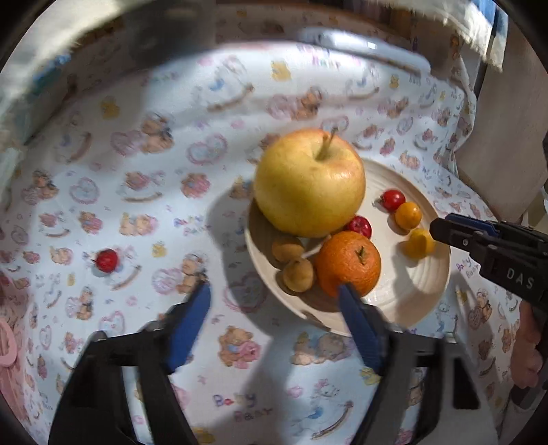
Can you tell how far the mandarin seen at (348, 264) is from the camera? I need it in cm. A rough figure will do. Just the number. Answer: 13
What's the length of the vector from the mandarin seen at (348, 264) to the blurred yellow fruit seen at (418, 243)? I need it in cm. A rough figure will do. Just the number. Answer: 9
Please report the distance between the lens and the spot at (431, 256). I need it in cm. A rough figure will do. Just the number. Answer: 16
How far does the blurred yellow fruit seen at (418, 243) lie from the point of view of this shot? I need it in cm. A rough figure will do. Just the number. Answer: 16
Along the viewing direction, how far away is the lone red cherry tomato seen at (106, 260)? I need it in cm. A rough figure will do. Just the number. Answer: 15
